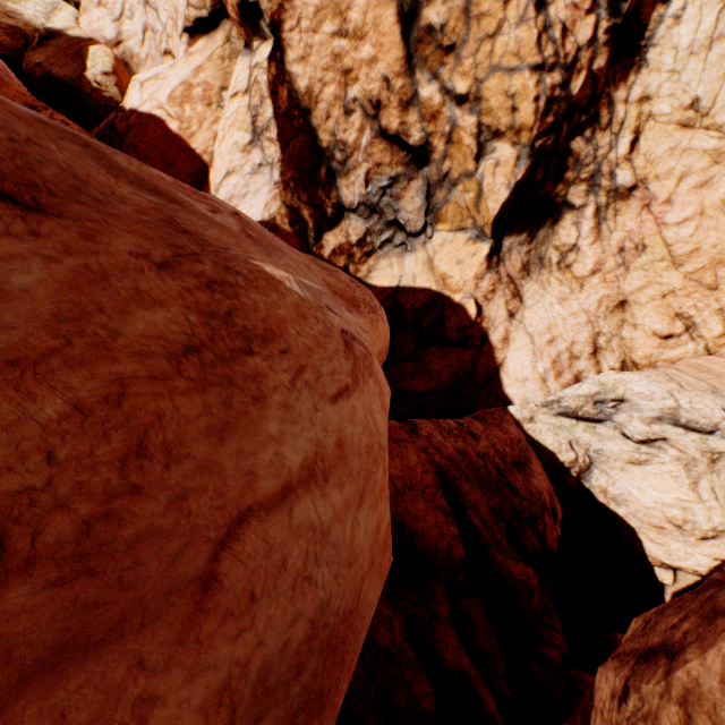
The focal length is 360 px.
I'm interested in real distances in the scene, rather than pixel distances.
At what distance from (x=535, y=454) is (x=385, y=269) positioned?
1060 centimetres

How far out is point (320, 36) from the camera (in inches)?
564

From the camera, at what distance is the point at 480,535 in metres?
9.23

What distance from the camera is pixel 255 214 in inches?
600

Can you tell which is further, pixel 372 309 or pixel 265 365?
pixel 372 309

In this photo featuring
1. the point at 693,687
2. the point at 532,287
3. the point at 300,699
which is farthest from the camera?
the point at 532,287

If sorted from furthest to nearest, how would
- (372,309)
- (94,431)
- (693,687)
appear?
(372,309) → (693,687) → (94,431)

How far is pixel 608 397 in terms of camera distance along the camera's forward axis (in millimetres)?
12383

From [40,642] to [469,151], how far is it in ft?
54.7

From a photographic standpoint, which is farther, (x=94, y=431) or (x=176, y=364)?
(x=176, y=364)

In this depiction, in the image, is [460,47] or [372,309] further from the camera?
[460,47]

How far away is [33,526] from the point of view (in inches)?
52.2

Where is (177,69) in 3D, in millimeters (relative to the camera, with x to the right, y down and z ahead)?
(-9388, -14844, 18375)

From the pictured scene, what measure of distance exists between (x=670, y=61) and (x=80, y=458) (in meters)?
19.9

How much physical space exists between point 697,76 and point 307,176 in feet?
49.0

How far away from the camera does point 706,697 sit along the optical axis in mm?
2939

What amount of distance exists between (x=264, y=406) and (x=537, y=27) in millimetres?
15560

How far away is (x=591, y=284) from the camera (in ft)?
48.9

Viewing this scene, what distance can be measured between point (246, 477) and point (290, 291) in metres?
1.81

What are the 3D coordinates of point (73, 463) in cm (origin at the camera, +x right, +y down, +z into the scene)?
(-119, 42, 150)

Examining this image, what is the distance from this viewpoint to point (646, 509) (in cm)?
1174

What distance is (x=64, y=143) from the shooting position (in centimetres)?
356

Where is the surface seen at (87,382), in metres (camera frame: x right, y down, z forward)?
(-1.27, 0.09, 1.68)
